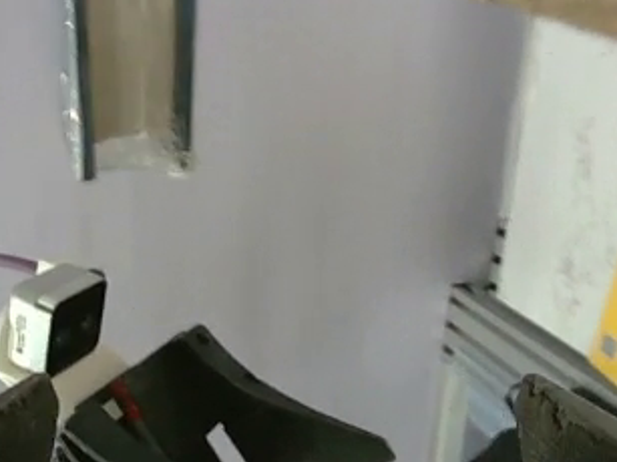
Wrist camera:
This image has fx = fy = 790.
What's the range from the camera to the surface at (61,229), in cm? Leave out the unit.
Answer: 69.2
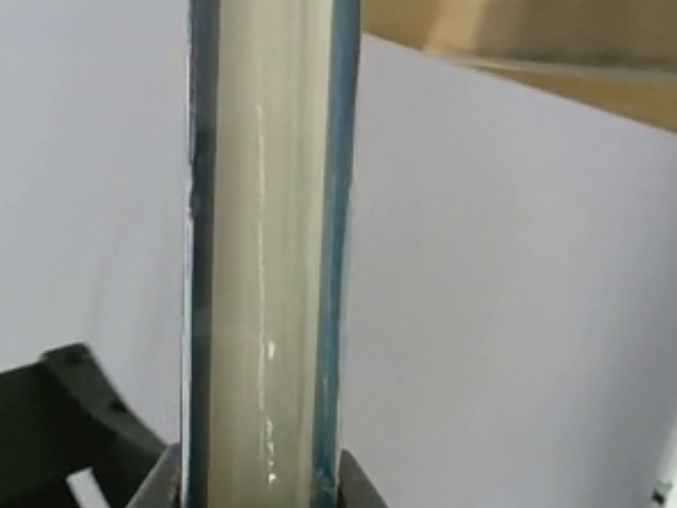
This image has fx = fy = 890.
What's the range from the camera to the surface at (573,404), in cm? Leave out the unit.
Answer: 81.7
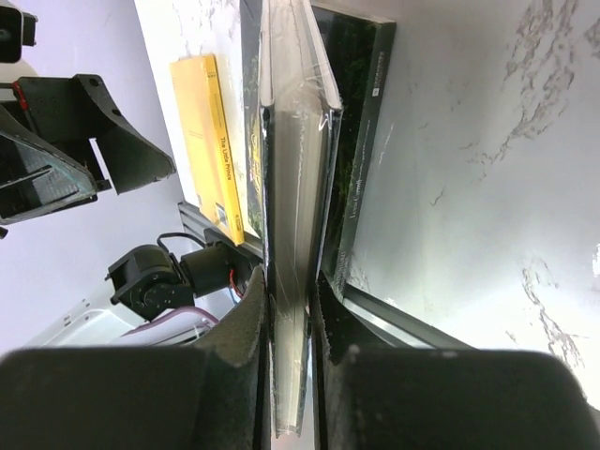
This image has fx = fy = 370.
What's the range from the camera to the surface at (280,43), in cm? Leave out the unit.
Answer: 9.4
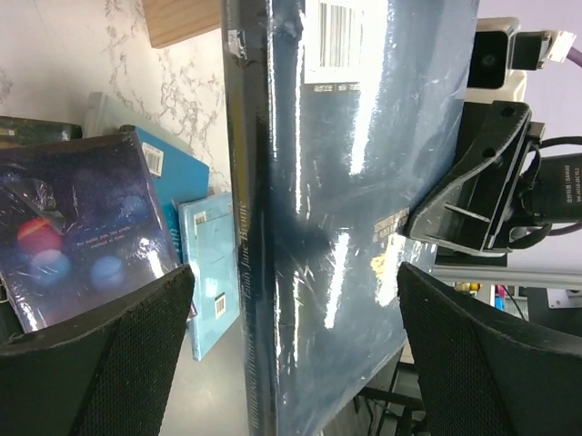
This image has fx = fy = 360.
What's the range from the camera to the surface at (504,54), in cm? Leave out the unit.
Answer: 23.8
